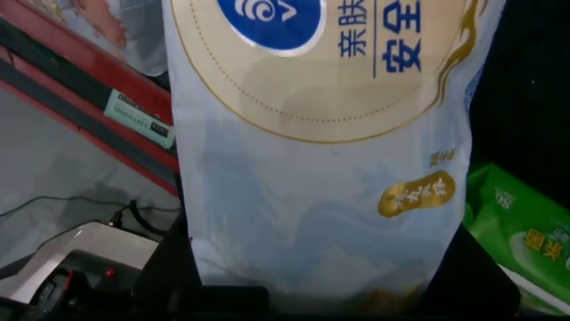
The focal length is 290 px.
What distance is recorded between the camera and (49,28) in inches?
13.01

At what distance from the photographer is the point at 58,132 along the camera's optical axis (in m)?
1.179

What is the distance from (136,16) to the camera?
237mm

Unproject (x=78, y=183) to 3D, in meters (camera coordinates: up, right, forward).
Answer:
(-0.086, -0.818, 1.155)

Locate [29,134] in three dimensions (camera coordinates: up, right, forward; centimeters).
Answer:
(11.0, -102.2, 116.8)

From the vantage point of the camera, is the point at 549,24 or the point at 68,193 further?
the point at 68,193

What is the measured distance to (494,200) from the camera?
237mm

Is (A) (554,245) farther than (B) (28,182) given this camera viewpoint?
No

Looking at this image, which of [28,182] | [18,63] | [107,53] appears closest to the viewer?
[107,53]

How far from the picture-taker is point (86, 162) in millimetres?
1168

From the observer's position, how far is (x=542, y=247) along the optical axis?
0.777ft

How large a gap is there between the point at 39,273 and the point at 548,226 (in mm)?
1202

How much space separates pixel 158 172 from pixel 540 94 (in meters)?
1.066

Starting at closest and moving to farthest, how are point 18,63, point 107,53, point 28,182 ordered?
point 107,53, point 18,63, point 28,182

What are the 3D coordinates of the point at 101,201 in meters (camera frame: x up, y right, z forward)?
(-0.159, -0.722, 1.150)

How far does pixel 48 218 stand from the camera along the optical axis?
111.9 centimetres

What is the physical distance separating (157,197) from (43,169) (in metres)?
0.458

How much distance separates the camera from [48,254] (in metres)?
0.921

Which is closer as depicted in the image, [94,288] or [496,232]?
[496,232]

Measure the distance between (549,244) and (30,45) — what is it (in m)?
1.018

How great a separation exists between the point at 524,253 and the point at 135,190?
122.0 centimetres

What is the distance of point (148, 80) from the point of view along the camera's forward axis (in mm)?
324

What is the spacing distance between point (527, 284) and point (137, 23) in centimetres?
38.7
